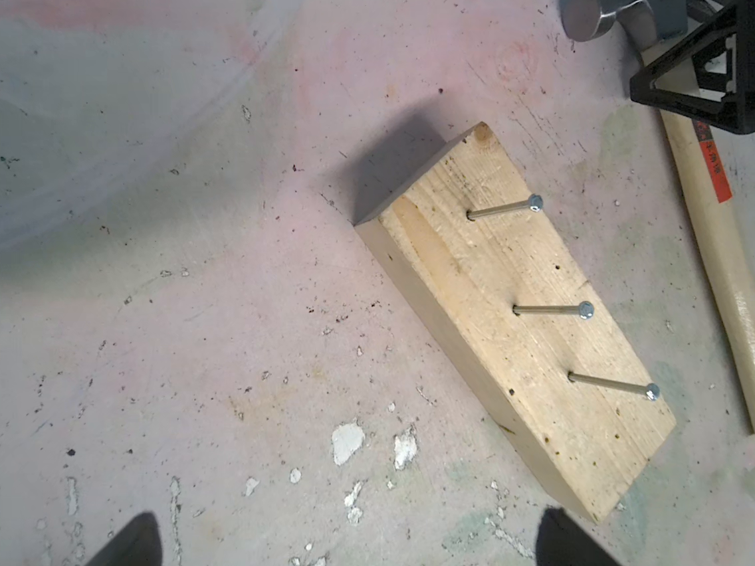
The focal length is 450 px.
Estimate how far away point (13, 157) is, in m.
0.205
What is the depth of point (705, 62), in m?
0.270
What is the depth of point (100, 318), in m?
0.213
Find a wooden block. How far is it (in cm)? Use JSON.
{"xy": [585, 434], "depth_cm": 24.2}
